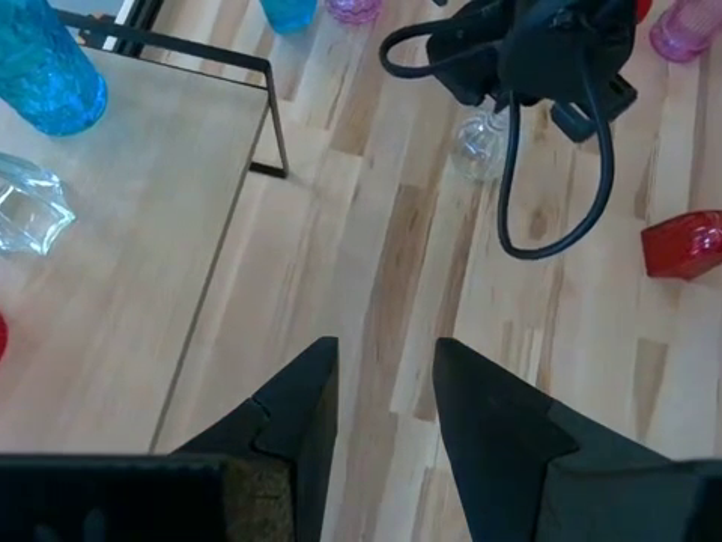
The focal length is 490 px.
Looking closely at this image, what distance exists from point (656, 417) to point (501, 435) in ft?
1.621

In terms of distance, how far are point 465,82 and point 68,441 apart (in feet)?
1.142

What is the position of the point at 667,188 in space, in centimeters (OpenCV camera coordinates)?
(33.4, -9.0, 53.7)

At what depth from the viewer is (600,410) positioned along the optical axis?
1.547 feet

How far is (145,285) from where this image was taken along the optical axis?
0.333 m

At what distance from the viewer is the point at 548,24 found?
9.63 inches

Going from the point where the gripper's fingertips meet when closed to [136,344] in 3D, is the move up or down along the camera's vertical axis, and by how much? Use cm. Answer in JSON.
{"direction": "down", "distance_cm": 2.9}

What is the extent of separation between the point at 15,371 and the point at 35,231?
0.310 ft

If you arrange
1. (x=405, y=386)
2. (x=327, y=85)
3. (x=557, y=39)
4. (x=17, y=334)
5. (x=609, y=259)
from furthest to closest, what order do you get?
1. (x=327, y=85)
2. (x=609, y=259)
3. (x=405, y=386)
4. (x=17, y=334)
5. (x=557, y=39)

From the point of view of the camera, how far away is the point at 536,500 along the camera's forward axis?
0.206 feet

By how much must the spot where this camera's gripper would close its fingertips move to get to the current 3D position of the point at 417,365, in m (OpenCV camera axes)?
(0.047, 0.071, 0.364)

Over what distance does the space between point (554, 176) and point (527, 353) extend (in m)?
0.195

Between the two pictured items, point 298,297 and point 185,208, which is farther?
point 298,297

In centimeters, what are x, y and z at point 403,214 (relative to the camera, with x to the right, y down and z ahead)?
(4.5, -5.9, 51.3)

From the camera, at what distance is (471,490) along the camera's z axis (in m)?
0.085

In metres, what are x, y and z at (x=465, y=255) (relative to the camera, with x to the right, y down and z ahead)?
(0.107, -0.016, 0.505)

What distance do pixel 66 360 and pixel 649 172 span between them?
58.4 cm

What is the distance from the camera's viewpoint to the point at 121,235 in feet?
1.116

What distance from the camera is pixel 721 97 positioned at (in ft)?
1.877

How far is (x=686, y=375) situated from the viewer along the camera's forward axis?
1.591ft

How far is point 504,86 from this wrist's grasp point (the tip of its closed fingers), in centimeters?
25.1

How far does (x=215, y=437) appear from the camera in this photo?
6.2 centimetres

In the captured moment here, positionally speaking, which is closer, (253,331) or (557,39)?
(557,39)

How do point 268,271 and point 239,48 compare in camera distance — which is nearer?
point 268,271

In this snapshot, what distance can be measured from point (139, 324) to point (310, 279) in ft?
0.638

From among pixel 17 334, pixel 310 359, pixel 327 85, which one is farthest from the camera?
pixel 327 85

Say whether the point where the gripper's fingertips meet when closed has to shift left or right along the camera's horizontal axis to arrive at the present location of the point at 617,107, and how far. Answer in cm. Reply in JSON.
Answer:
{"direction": "right", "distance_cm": 16.7}
